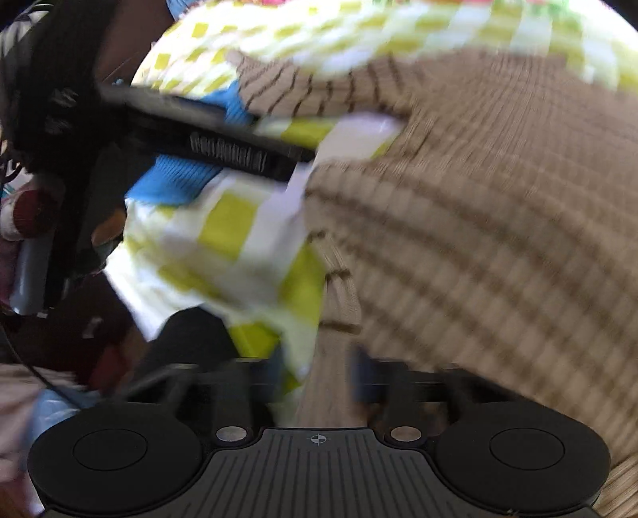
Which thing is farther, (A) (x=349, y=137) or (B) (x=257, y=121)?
(B) (x=257, y=121)

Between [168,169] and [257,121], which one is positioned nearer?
[168,169]

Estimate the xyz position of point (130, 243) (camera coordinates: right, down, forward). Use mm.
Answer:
(-224, -39, 300)

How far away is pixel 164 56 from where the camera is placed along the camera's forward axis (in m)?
0.623

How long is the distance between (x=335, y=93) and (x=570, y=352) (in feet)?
1.000

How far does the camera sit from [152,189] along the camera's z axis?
28.4cm

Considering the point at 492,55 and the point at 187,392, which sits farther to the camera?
the point at 492,55

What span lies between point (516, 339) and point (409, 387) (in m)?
0.099

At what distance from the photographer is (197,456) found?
1.85 inches

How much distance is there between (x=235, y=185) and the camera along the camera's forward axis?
10.80 inches

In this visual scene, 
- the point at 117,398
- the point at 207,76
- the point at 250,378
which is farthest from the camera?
the point at 207,76

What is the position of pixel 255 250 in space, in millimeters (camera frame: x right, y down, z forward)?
(-52, -21, 238)

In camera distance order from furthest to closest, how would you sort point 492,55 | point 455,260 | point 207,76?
point 207,76 > point 492,55 > point 455,260

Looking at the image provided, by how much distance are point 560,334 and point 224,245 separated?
0.260m

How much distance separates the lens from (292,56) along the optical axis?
39.8 cm

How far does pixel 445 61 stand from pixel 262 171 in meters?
0.280

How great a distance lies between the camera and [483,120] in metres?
0.201

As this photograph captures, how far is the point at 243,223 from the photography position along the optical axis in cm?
25.3

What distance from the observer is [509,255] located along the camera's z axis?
148 mm

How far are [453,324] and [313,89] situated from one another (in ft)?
0.917

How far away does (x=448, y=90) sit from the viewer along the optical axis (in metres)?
0.229

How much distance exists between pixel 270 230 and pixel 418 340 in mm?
144

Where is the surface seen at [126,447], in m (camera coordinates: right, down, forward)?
(-0.040, 0.035, 0.045)
